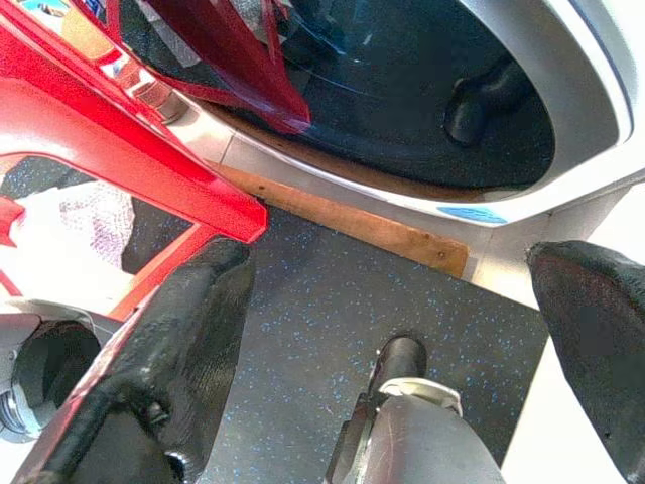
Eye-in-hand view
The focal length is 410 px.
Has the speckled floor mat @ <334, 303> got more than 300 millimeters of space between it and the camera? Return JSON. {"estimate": true}
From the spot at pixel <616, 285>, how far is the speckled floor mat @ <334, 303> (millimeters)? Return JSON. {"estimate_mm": 554}
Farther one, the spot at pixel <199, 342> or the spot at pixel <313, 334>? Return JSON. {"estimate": "spot at pixel <313, 334>"}
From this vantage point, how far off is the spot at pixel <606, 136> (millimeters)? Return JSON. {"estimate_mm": 208}
